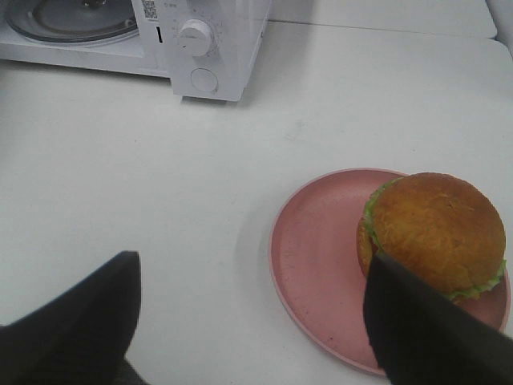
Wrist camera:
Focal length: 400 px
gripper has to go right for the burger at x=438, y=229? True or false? True.
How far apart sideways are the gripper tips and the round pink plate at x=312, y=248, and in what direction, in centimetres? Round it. Right: 6 cm.
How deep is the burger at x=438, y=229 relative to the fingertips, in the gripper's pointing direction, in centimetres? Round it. 14 cm.
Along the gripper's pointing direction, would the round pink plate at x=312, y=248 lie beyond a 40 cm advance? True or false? False.
